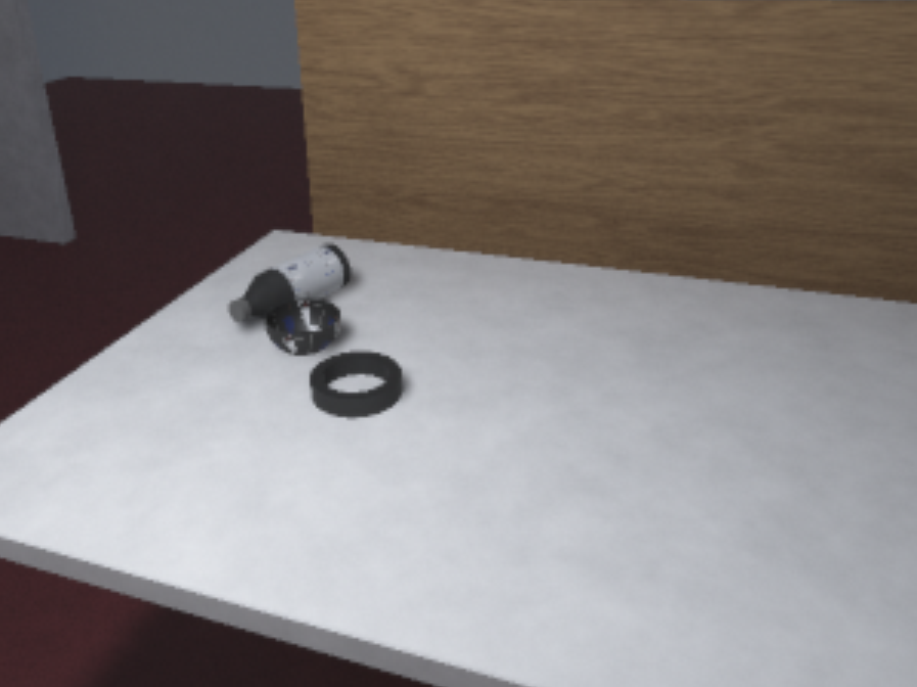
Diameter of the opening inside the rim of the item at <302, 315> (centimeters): 9.1
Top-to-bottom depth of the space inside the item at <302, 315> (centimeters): 3.8
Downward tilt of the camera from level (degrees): 29
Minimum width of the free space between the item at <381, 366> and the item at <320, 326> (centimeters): 3.9
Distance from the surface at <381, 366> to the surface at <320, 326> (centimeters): 15.0
